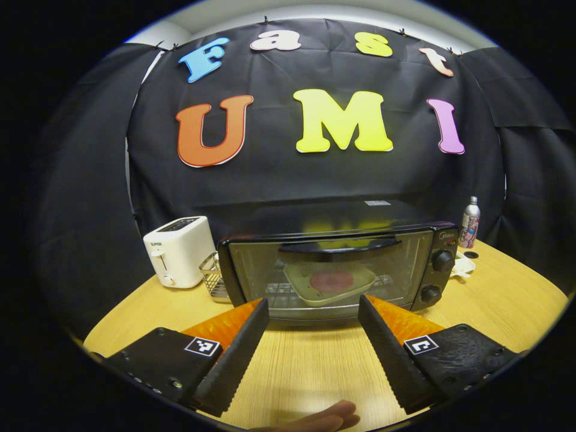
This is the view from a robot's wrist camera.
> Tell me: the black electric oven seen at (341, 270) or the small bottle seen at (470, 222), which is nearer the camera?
The black electric oven.
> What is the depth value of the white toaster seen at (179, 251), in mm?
381 millimetres.
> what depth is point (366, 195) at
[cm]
58.7 centimetres.
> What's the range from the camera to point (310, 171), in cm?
58.9 centimetres.
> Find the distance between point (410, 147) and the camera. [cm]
53.2 centimetres.
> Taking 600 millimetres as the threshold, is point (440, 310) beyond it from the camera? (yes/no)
No.
